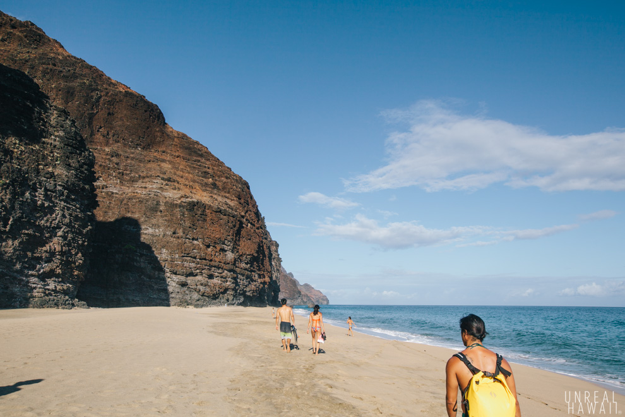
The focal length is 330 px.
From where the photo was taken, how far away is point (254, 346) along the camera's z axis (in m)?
11.6

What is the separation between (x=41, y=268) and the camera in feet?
58.6

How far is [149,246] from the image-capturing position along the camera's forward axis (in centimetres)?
3341

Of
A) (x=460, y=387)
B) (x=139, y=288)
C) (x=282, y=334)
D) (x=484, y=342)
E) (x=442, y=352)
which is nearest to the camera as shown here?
(x=460, y=387)

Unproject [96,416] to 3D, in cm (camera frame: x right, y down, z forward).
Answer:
(-278, 267, 427)

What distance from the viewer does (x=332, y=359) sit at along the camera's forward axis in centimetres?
1042

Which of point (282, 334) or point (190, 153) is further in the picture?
point (190, 153)

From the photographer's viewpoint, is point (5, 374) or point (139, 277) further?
point (139, 277)

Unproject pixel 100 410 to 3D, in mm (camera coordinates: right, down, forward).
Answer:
(-2864, 2727, 4488)

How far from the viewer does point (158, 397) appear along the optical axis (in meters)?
5.23

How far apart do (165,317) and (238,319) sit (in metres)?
5.82

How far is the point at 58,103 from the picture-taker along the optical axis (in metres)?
36.8

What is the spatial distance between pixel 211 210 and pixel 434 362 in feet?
100

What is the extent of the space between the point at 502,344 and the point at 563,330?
1918 centimetres

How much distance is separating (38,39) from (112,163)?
16635 millimetres

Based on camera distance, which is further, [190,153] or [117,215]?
[190,153]

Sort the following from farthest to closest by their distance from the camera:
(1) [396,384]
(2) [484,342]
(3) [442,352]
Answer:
(2) [484,342], (3) [442,352], (1) [396,384]

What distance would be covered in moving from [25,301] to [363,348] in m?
17.1

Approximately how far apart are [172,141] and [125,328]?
3637 cm

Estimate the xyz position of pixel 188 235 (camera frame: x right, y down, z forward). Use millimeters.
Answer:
(-13174, 2849, 35250)

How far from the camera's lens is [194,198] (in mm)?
37594

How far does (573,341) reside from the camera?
24516 millimetres

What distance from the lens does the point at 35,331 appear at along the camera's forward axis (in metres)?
10.0
